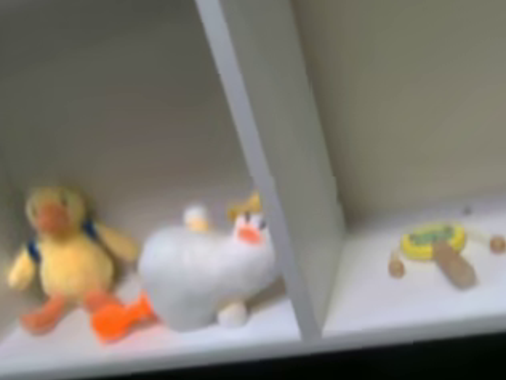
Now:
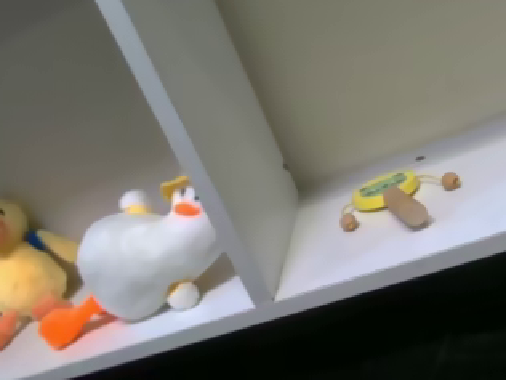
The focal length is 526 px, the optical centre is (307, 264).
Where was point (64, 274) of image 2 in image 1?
[112, 268]
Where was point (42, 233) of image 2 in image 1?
[99, 226]
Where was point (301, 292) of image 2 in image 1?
[348, 332]
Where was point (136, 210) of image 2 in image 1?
[199, 226]
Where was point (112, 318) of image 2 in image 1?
[160, 322]
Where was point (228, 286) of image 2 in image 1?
[276, 311]
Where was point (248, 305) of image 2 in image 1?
[296, 336]
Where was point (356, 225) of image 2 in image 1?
[403, 272]
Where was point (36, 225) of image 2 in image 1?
[92, 215]
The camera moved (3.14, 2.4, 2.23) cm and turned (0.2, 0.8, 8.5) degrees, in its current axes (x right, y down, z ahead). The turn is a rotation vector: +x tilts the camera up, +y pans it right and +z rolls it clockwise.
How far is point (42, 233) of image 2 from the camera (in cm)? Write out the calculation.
Match in image 1: (99, 226)
Lens distortion: small
Corrected for the turn = (99, 226) rotated by (-0.2, -0.8, -8.5) degrees = (87, 260)
Parallax in x = 87 − 42 = 45 px
Pixels from centre = 87 − 307 = -220 px
Depth = (focal length × move right − pixels from centre × move ahead) ÷ parallax = (526 × 3.14 − (-220) × 2.23) ÷ 45 = (1651.64 − (-490.6)) ÷ 45 = 2142.24 ÷ 45 = 47.6 cm
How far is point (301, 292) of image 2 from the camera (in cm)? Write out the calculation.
Match in image 1: (348, 332)
Lens distortion: small
Corrected for the turn = (348, 332) rotated by (-0.2, -0.8, -8.5) degrees = (350, 328)
Parallax in x = 350 − 301 = 49 px
Pixels from centre = 350 − 307 = 43 px
Depth = (focal length × move right − pixels from centre × move ahead) ÷ parallax = (526 × 3.14 − 43 × 2.23) ÷ 49 = (1651.64 − 95.89) ÷ 49 = 1555.75 ÷ 49 = 31.8 cm
